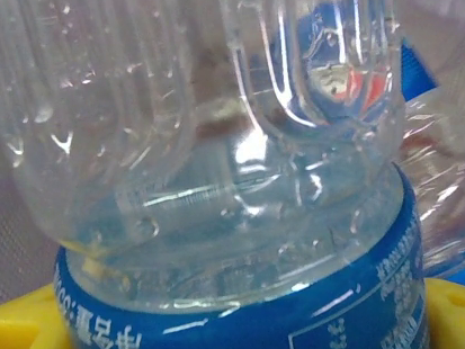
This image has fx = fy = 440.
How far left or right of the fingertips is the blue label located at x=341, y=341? Roughly 1 cm to the right.
